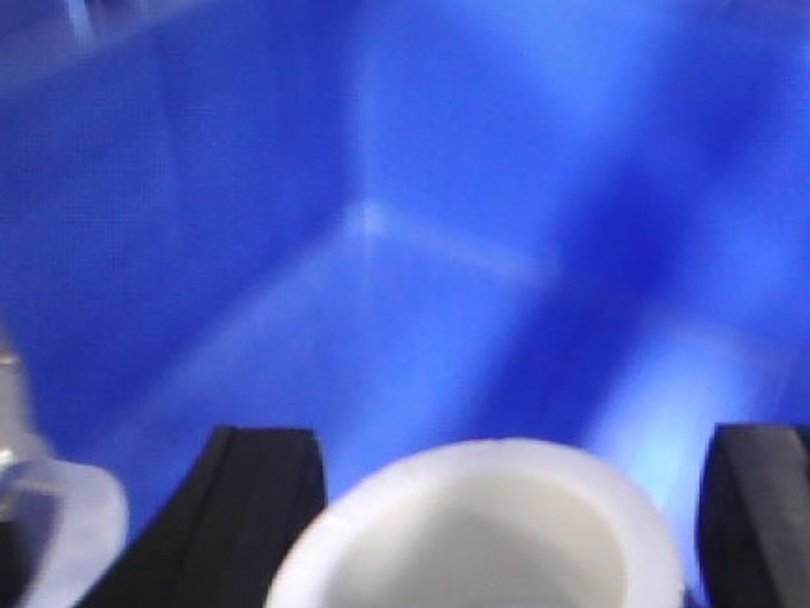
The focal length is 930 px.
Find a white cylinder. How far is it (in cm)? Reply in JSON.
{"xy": [484, 578], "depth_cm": 10.3}
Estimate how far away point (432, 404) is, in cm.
40.6
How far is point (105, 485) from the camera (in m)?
0.21
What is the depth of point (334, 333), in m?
0.43
